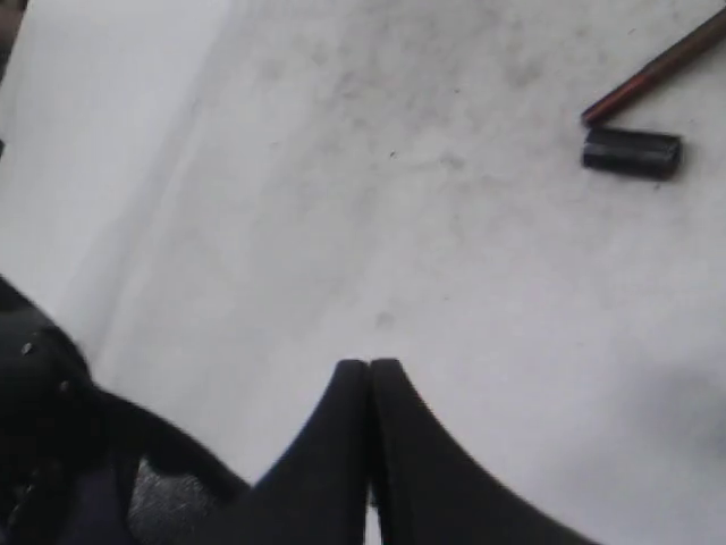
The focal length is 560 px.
the sleeve at (631, 151) depth (from camera) (cm) = 23
the surface at (74, 376) depth (from camera) (cm) = 43
the surface at (83, 392) depth (from camera) (cm) = 42
the surface at (585, 335) depth (from camera) (cm) = 24
the surface at (505, 97) depth (from camera) (cm) = 28
the surface at (296, 399) depth (from camera) (cm) = 32
camera range to the surface at (673, 412) (cm) = 22
